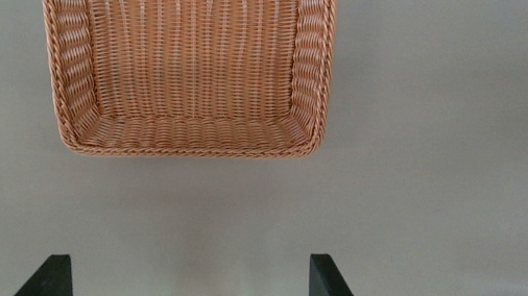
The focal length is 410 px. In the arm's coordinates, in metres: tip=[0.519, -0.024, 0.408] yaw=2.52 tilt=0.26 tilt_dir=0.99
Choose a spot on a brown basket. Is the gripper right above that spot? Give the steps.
Brown basket: at (183, 56)
Spot straight below the gripper: (205, 56)
Error right in the image ≈ -0.029 m
Error up in the image ≈ 0.000 m
Image right, in the arm's axes = (cos(yaw), sin(yaw)) = (cos(2.52), sin(2.52)) = (-0.813, 0.582)
Image up, in the arm's axes = (-sin(yaw), cos(yaw)) = (-0.582, -0.813)
Move = error right × image right + error up × image up = -0.029 × (-0.813, 0.582) + 0.000 × (-0.582, -0.813) = (0.024, -0.017) m
Target = tip + move = (0.519, -0.024) + (0.024, -0.017) = (0.543, -0.041) m
Length of the move = √(0.024² + (-0.017)²) = 0.029 m
Lined up (within 0.02 m)? 0.029 ≥ 0.02, so no
